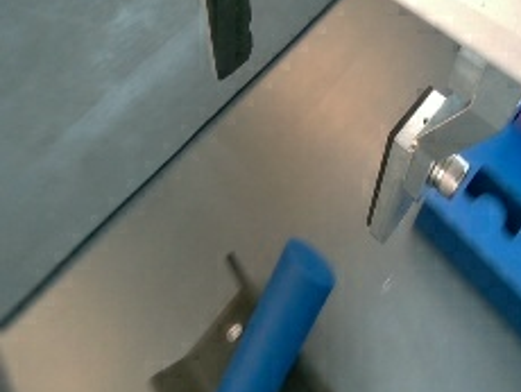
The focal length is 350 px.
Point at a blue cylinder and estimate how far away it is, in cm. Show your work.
Pixel: (300, 282)
Edge pixels: (237, 349), (285, 374)
Apparent span = sqrt((285 - 237)^2 + (374 - 349)^2) = 54 px
Actual span ≈ 3.9 cm
Distance = focal length * actual span / apparent span = 350 * 3.9 / 54 = 25.3 cm
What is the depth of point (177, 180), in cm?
40.9
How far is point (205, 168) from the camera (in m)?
0.41
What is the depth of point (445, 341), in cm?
32.7
